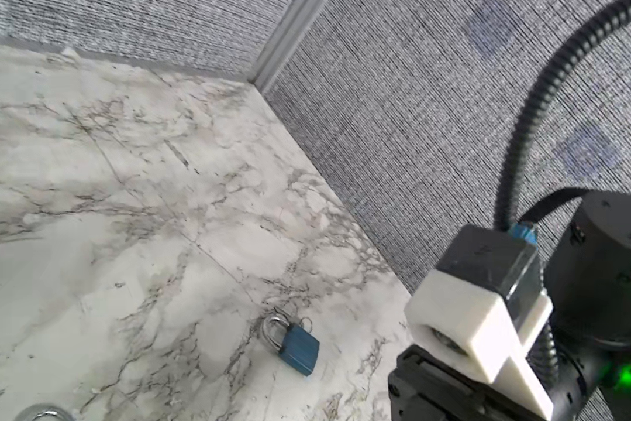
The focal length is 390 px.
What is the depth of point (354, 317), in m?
0.55
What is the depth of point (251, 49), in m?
0.75
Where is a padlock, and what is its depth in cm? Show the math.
Position in the image: (299, 345)
Edge pixels: (263, 321), (316, 361)
Apparent span = √((316 − 263)² + (361 − 321)²) = 66 px
Actual span ≈ 7.0 cm
Distance from the camera = focal length × actual span ÷ apparent span = 390 × 7.0 ÷ 66 = 41.4 cm
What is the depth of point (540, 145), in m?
0.62
